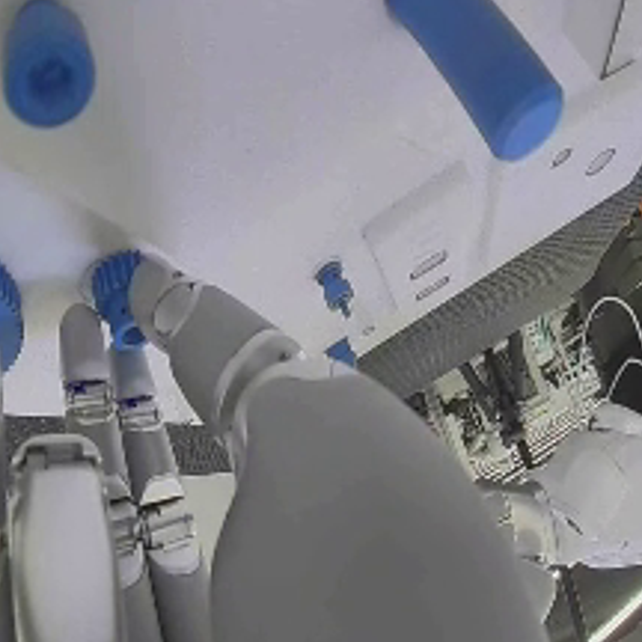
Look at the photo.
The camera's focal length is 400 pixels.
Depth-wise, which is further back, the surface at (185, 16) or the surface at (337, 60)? The surface at (337, 60), by depth.
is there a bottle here No.
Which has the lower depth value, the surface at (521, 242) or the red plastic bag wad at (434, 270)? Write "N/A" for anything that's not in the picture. N/A
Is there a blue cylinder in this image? Yes.
